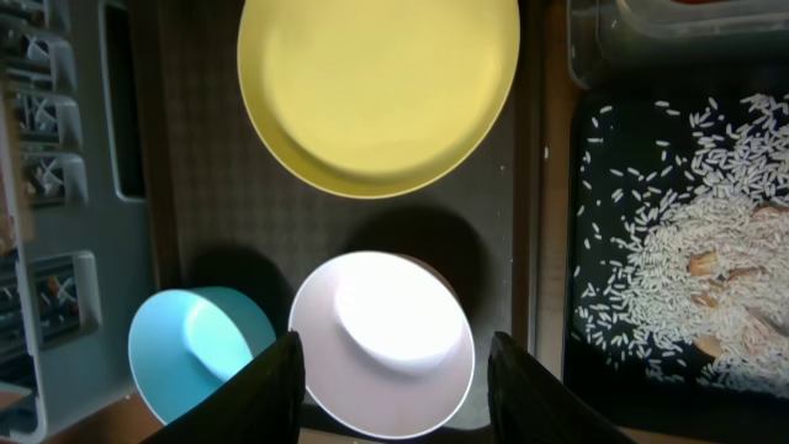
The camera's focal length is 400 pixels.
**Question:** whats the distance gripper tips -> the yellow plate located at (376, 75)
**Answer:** 21.5 centimetres

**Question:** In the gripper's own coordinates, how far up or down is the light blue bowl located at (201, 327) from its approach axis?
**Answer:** down 15.2 centimetres

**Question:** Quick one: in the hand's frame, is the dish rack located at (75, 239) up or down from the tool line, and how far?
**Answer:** down 5.8 centimetres

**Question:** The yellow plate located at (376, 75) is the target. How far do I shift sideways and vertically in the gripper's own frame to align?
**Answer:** left 1.1 centimetres / up 4.8 centimetres

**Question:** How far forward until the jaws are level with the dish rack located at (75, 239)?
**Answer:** 17.6 centimetres

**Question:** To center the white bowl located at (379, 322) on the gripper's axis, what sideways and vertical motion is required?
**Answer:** left 1.0 centimetres / down 11.6 centimetres

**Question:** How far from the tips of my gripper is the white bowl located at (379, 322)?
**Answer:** 19.8 centimetres

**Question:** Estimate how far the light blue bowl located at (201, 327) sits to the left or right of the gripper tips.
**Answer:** left 16.2 centimetres

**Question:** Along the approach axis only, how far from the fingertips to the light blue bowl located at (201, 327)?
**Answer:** 19.7 centimetres

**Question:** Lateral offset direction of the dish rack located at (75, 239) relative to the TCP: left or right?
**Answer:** left

